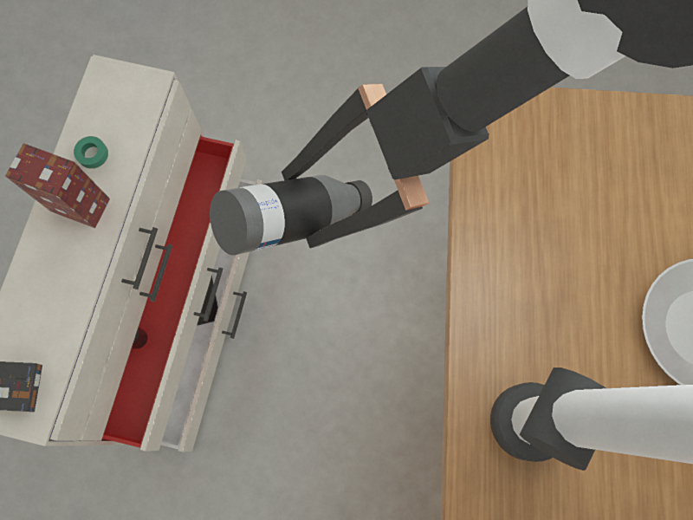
- viewer distance to the bottle located at (282, 211): 49.6 cm.
- point (342, 209) depth: 53.8 cm.
- depth at point (613, 473): 81.7 cm.
